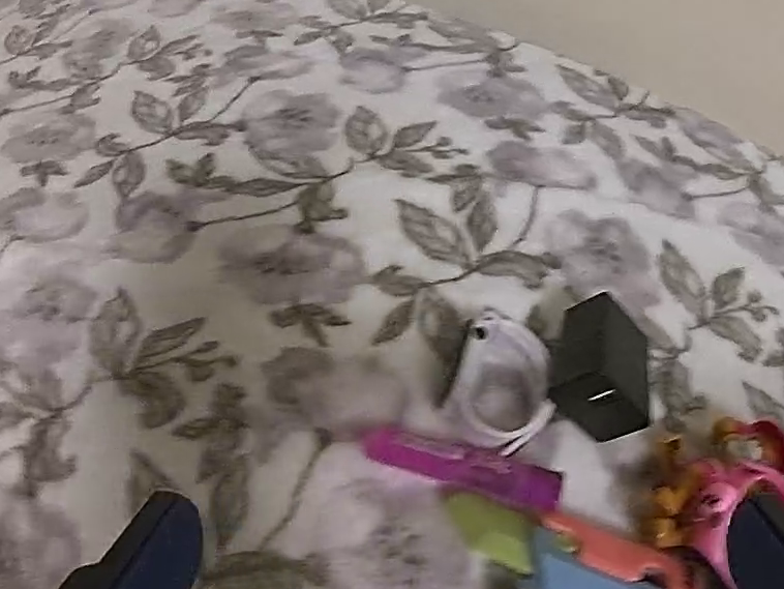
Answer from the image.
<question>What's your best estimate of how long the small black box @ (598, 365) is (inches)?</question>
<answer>~2.5 in</answer>
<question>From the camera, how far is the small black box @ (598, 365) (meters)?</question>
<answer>~0.248 m</answer>
